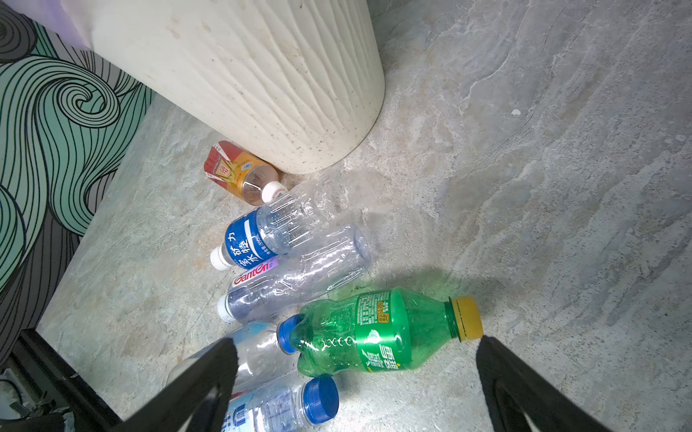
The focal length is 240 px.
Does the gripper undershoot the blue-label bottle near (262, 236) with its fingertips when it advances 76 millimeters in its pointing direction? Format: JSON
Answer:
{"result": true}
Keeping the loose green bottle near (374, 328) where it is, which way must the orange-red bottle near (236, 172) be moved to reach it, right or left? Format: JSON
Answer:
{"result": "right"}
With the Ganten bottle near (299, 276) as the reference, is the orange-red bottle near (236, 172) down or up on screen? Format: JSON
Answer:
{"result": "up"}
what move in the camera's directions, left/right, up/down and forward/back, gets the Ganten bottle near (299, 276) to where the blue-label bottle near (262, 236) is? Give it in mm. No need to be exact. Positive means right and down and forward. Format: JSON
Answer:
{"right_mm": -46, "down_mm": -36, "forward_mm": 22}
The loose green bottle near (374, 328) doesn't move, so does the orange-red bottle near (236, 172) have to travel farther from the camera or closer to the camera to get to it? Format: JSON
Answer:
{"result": "closer"}
